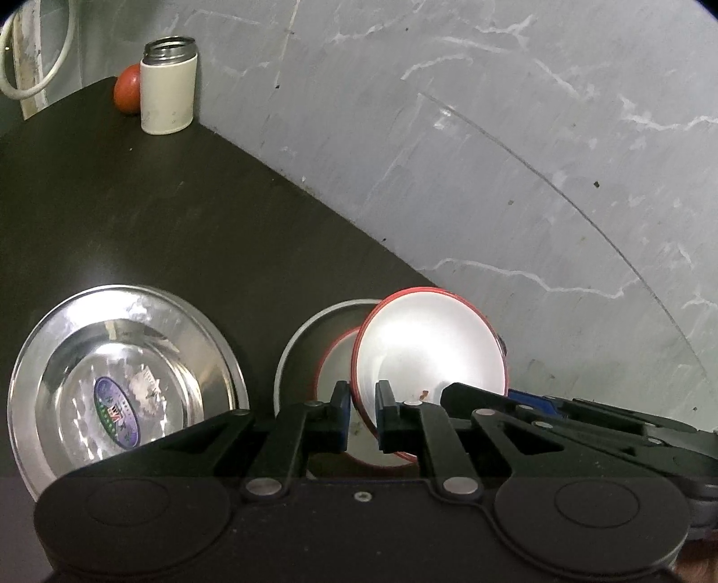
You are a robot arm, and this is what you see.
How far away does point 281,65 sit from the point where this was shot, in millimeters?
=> approximately 229 mm
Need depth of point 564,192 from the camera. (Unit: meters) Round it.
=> approximately 0.19 m
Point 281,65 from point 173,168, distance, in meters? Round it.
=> approximately 0.14 m
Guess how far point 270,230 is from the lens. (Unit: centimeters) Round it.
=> approximately 27 cm
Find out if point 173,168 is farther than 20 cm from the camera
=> yes
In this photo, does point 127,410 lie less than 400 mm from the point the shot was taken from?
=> yes
